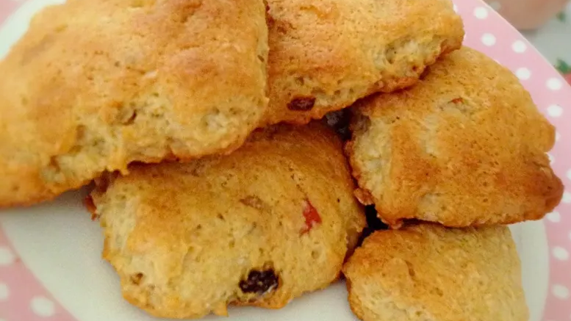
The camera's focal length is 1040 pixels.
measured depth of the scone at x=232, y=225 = 26.3 cm
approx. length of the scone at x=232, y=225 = 6.5 cm
